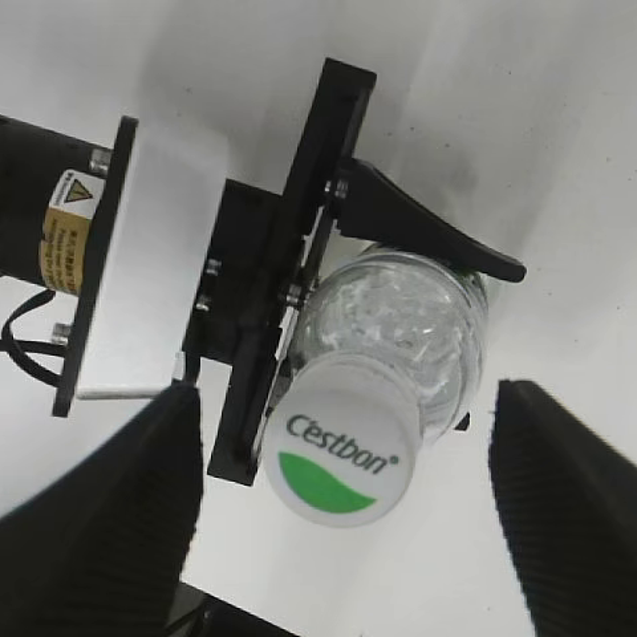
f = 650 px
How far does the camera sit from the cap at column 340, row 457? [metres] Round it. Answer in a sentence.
The depth of the cap at column 340, row 457 is 0.12 meters.
